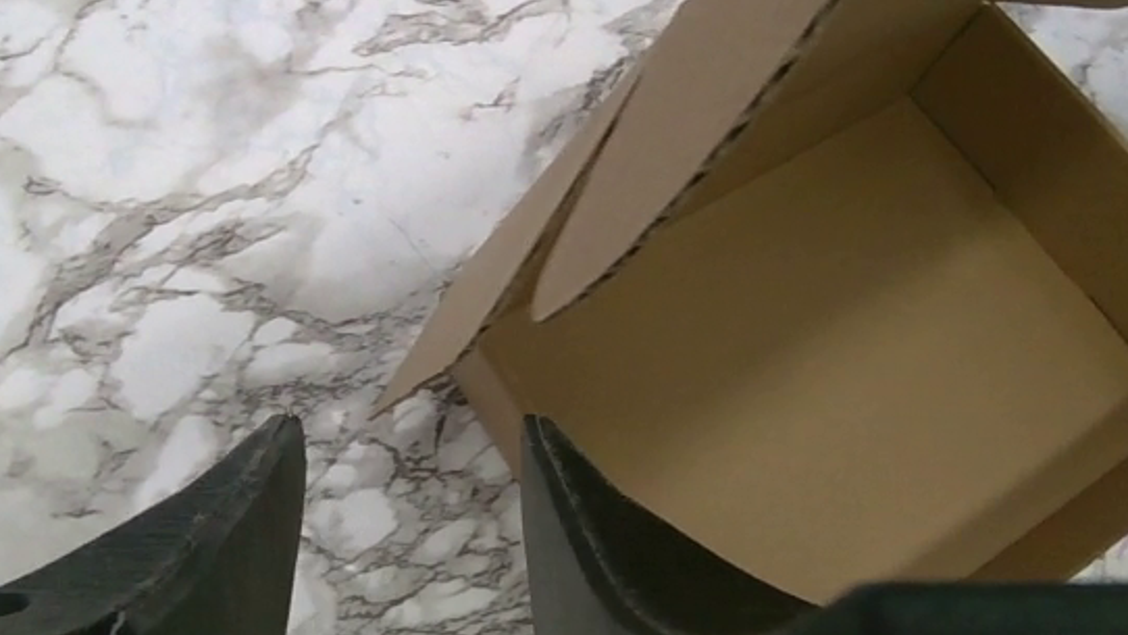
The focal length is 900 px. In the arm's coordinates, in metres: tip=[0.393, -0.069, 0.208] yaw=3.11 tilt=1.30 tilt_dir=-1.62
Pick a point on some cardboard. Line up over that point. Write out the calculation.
Cardboard: at (877, 321)
Spot straight below the gripper: (407, 596)
Error right in the picture ~ 0.193 m
Error up in the picture ~ 0.109 m
Picture right, in the arm's axes = (cos(yaw), sin(yaw)) = (cos(3.11), sin(3.11)) = (-1.000, 0.032)
Picture up, in the arm's axes = (-sin(yaw), cos(yaw)) = (-0.032, -1.000)
Move = error right * picture right + error up * picture up = 0.193 * (-1.000, 0.032) + 0.109 * (-0.032, -1.000) = (-0.196, -0.103) m
Goal = tip + move = (0.393, -0.069) + (-0.196, -0.103) = (0.197, -0.172) m
Distance to move = sqrt((-0.196)**2 + (-0.103)**2) = 0.221 m
Already lined up (within 0.02 m)? 0.221 >= 0.02, so no
